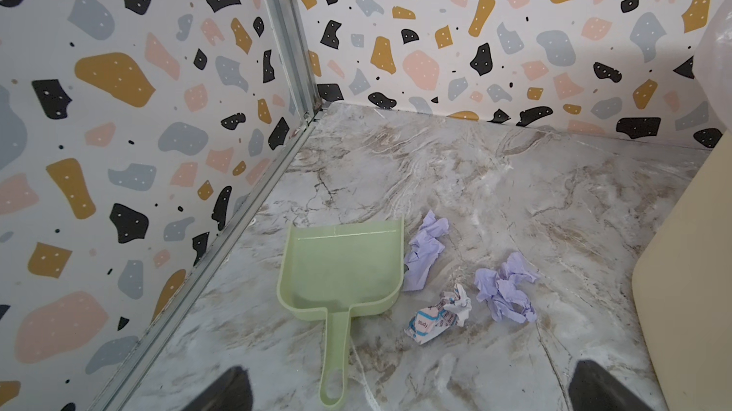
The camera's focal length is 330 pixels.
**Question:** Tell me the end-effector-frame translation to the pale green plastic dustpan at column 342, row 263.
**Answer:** left by 6.7 centimetres, then down by 12.6 centimetres, then forward by 22.3 centimetres

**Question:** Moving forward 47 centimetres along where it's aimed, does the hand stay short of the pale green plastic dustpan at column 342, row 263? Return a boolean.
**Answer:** false

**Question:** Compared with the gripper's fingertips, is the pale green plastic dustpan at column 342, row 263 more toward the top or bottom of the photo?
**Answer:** top

